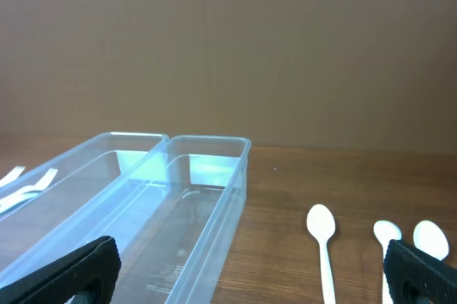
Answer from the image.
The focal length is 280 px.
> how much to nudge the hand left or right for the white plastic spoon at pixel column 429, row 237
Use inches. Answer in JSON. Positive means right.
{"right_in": 9}
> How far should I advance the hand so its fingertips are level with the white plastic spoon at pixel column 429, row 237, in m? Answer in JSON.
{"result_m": 0.19}
